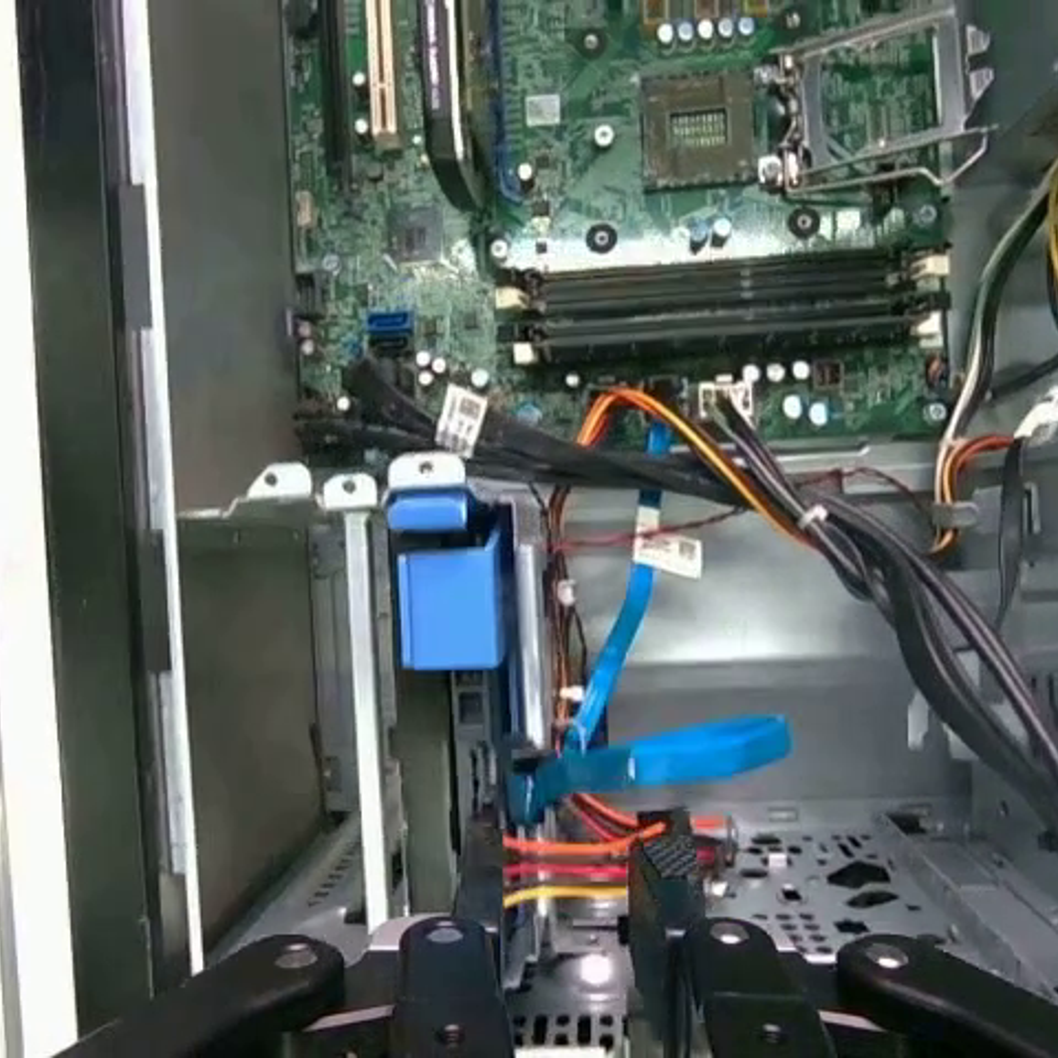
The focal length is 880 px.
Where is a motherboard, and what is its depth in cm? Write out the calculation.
Position in the image: (560, 199)
Opposite edges: (294, 225), (948, 225)
Span in pixels = 948 - 294 = 654 px
Actual span ≈ 24.8 cm
Distance = focal length × actual span / span in pixels = 880 × 24.8 / 654 = 33.4 cm
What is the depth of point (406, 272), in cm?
34.1
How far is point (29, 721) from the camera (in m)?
0.38
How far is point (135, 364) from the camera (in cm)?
19.2
